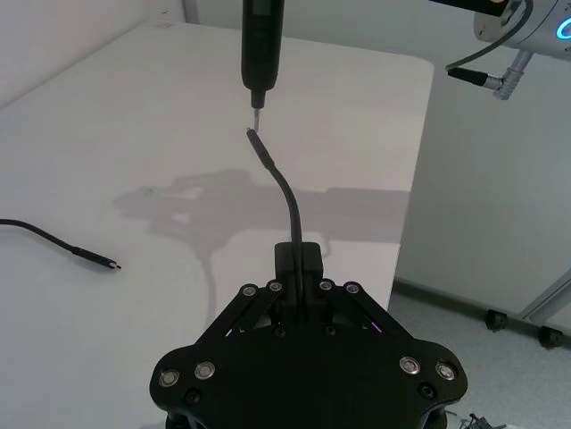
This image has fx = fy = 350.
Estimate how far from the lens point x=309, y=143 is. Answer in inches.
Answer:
Approximately 16.6 in.
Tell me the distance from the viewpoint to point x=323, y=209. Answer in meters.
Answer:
Approximately 0.345 m.
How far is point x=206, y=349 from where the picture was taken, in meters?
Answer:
Approximately 0.105 m.
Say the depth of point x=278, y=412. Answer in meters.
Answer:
Approximately 0.087 m.
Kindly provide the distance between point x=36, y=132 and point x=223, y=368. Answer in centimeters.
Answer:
Approximately 45.4 cm.
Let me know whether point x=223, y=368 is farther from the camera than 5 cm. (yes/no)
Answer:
Yes.
